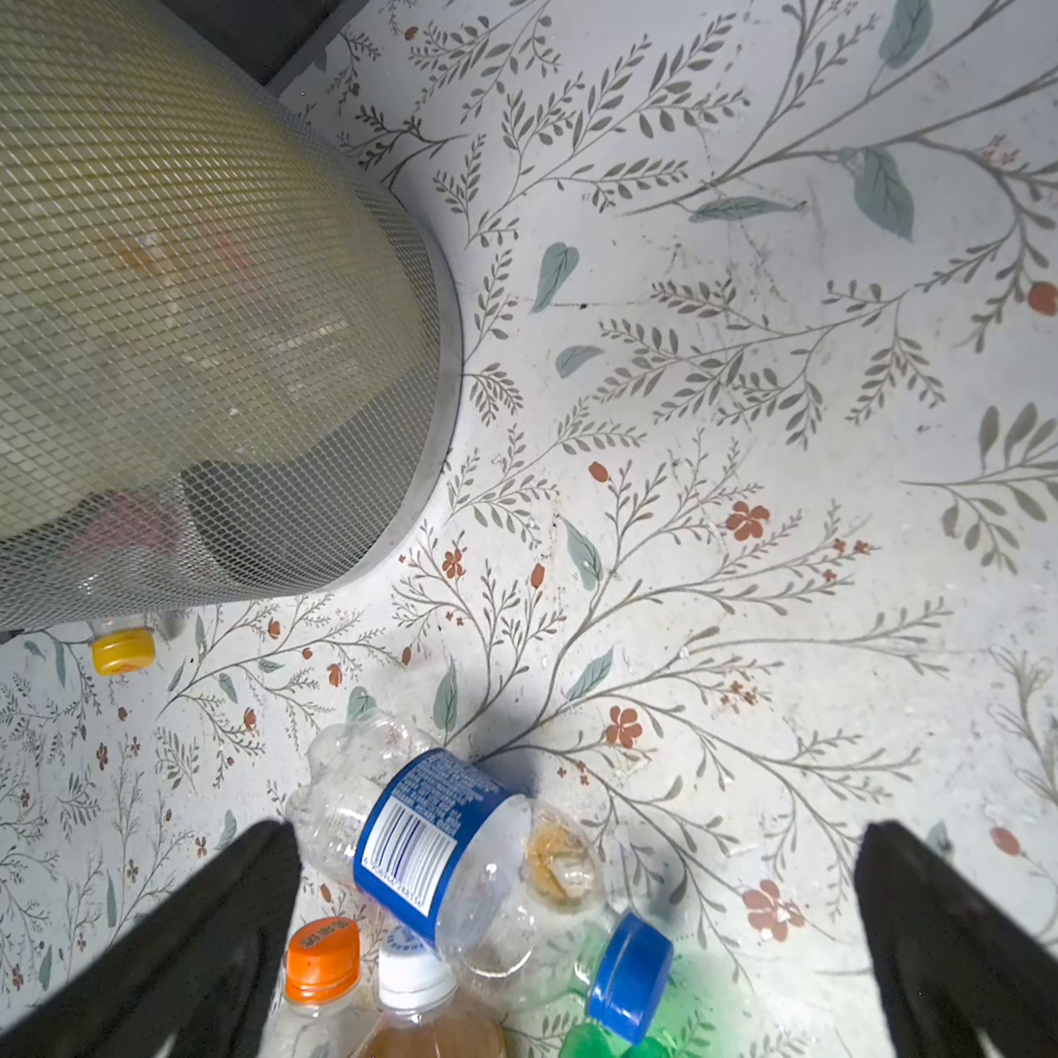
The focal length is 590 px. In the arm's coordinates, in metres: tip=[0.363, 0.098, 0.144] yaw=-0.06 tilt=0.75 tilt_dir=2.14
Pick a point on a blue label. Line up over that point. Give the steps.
Blue label: at (429, 813)
Where the gripper would land: (765, 717)
Error right in the picture ≈ -0.111 m
Error up in the picture ≈ -0.035 m
Picture right, in the arm's axes = (cos(yaw), sin(yaw)) = (cos(-0.06), sin(-0.06)) = (0.998, -0.060)
Picture up, in the arm's axes = (-sin(yaw), cos(yaw)) = (0.060, 0.998)
Move = error right × picture right + error up × picture up = -0.111 × (0.998, -0.060) + (-0.035) × (0.060, 0.998) = (-0.113, -0.028) m
Target = tip + move = (0.363, 0.098) + (-0.113, -0.028) = (0.250, 0.070) m
Length of the move = √((-0.113)² + (-0.028)²) = 0.116 m
Lined up to begin with (within 0.02 m)? 0.116 ≥ 0.02, so no
